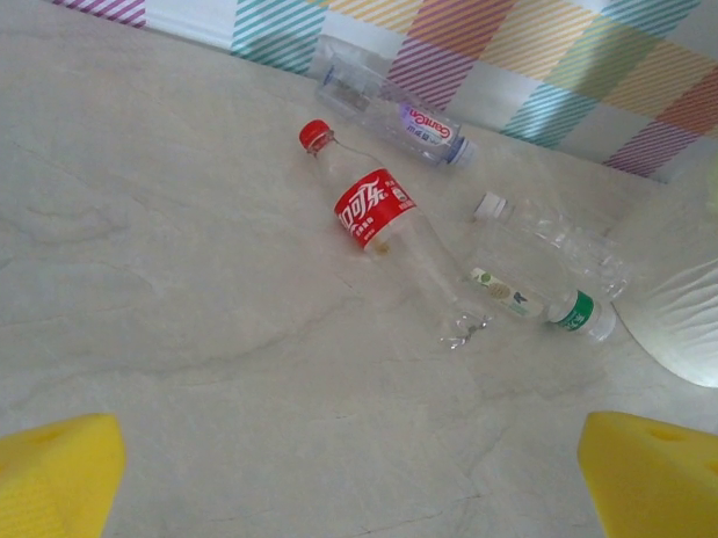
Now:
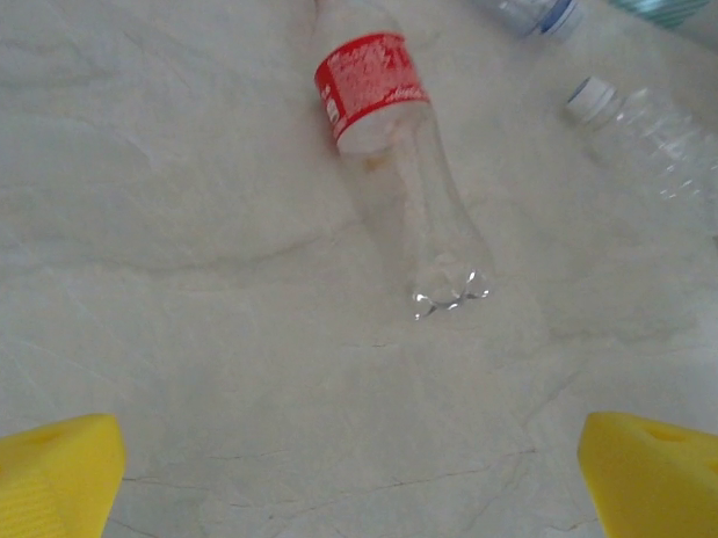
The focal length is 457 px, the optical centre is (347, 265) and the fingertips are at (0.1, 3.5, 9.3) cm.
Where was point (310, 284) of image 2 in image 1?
[282, 373]
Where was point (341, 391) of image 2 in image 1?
[313, 457]
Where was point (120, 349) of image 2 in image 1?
[135, 437]
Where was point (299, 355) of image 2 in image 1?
[277, 430]
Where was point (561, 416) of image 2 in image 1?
[499, 464]
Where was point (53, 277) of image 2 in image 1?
[83, 384]
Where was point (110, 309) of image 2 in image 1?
[127, 405]
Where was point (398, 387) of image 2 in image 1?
[359, 450]
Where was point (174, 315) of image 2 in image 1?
[177, 406]
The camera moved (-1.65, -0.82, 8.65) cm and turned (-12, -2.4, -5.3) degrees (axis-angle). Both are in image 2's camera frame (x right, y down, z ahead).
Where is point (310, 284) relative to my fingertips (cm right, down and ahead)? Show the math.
Same point in image 1: (282, 373)
Lens distortion: small, but there's too little parallax to triangulate reliably
Depth by eye ≈ 27.4 cm
Right of the camera = (x - centre x) · depth / focal length = (310 - 347) · 27.4 / 457 = -2.2 cm
Down from the camera = (y - centre y) · depth / focal length = (284 - 265) · 27.4 / 457 = 1.1 cm
From the fingertips = (right, down, depth) - fingertips = (-2.2, 1.1, 27.4) - (0.1, 3.5, 9.3) = (-2.3, -2.4, 18.1) cm
Would the fingertips close on that exact spot? no
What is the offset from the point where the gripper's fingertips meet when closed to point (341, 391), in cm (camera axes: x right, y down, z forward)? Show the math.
Same point in image 1: (313, 457)
Lens distortion: small
Without the rotation = (313, 457) rotated by (12, 2.4, 5.3) degrees = (322, 349)
Shift in y = 349 - 391 = -42 px
Pixels from centre = 349 - 265 = 84 px
Depth = (focal length · move down - pixels from centre · move ahead) / shift = (457 · (-0.82) - 84 · 8.65) / (-42) = (-374.74 - 726.6) / (-42) = -1101.34 / (-42) = 26.2 cm
Right of the camera = (x - centre x) · depth / focal length = (341 - 347) · 26.2 / 457 = -0.3 cm
Down from the camera = (y - centre y) · depth / focal length = (391 - 265) · 26.2 / 457 = 7.2 cm
From the fingertips = (right, down, depth) - fingertips = (-0.3, 7.2, 26.2) - (0.1, 3.5, 9.3) = (-0.4, 3.7, 16.9) cm
Would the fingertips close on that exact spot? no
